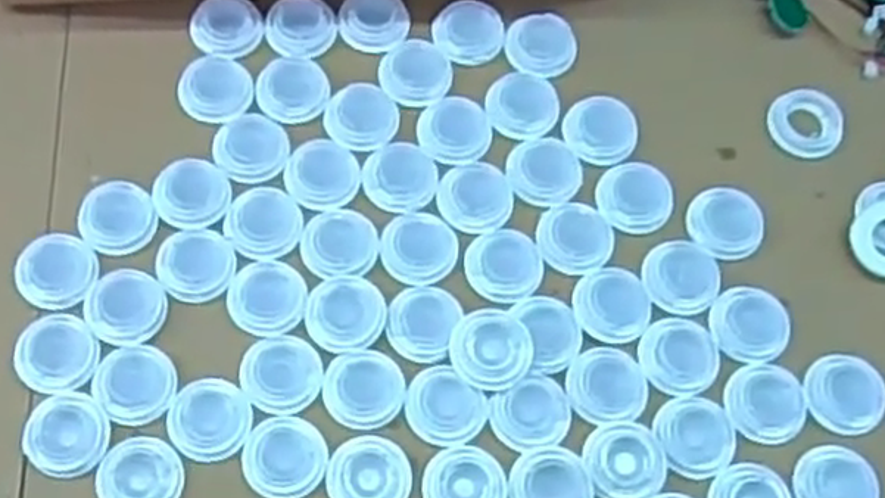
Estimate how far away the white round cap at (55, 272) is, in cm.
30.8
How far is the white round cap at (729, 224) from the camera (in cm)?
32.1
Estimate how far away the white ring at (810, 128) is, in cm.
33.8
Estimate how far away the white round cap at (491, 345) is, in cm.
30.2
